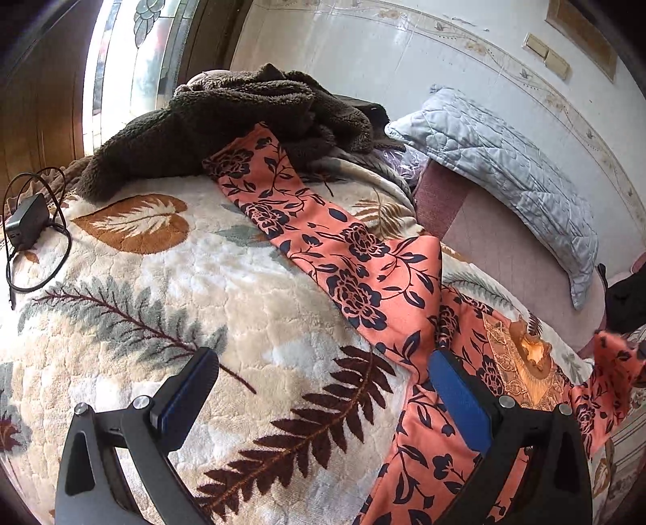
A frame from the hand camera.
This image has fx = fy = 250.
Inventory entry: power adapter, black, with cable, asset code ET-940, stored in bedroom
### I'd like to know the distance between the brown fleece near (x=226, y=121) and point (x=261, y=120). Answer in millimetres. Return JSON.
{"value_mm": 58}

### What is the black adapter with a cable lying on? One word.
Bed

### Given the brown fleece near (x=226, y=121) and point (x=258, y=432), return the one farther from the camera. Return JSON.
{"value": "brown fleece near (x=226, y=121)"}

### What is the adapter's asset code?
ET-940

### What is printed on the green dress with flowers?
The floral garment is orange, not green.

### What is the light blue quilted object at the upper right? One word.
Pillow

